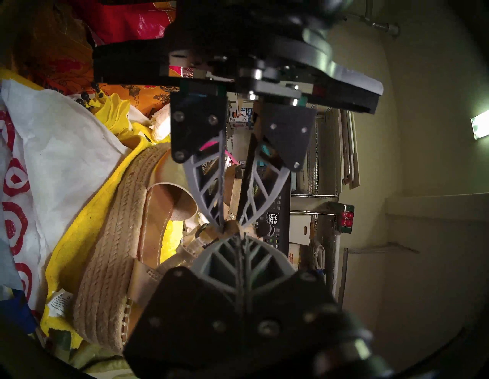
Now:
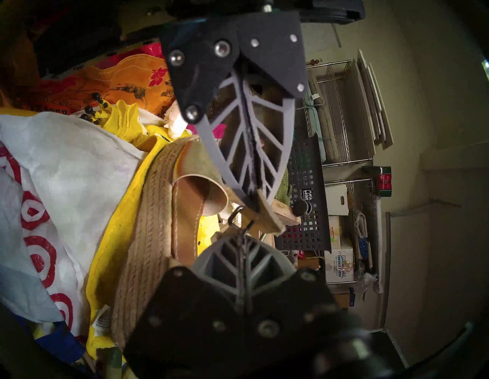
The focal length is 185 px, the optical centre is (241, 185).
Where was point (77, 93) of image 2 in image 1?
[78, 78]
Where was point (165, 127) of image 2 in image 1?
[150, 128]
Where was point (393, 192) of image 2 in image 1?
[354, 229]
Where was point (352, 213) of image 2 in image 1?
[313, 244]
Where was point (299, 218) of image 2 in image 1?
[261, 239]
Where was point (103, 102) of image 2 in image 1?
[100, 91]
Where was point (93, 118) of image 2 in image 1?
[87, 105]
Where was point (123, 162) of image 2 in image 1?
[106, 153]
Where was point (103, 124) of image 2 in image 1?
[95, 112]
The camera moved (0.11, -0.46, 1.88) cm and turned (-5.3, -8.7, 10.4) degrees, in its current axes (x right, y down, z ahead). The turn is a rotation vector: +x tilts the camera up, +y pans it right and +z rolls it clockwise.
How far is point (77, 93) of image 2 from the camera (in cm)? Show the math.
Same point in image 1: (78, 78)
Lens distortion: too large to triangulate
Estimated depth ≈ 16.0 cm
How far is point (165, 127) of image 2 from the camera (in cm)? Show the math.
Same point in image 1: (150, 128)
Lens distortion: small
Without the rotation = (150, 128) rotated by (5.3, 8.7, -10.4) degrees = (171, 128)
Disparity in x = 171 - 165 = 6 px, too small to triangulate
Estimated depth ≈ 33.3 cm
